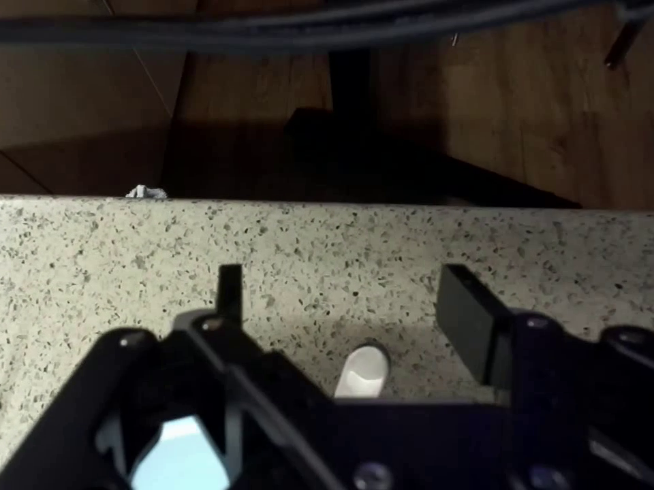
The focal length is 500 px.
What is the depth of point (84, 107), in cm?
87.3
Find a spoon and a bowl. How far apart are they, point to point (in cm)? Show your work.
Spoon: at (364, 371), depth ~ 23.5 cm
Bowl: at (182, 459), depth ~ 23.4 cm
Gap in the image plane ~ 9.4 cm
Depth gap = 23.5 - 23.4 = 0.1 cm
Distance = sqrt(gap in the image plane**2 + depth gap**2) = sqrt(9.4**2 + 0.1**2) = 9.4 cm
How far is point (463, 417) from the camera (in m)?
0.09
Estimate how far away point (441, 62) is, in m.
1.30
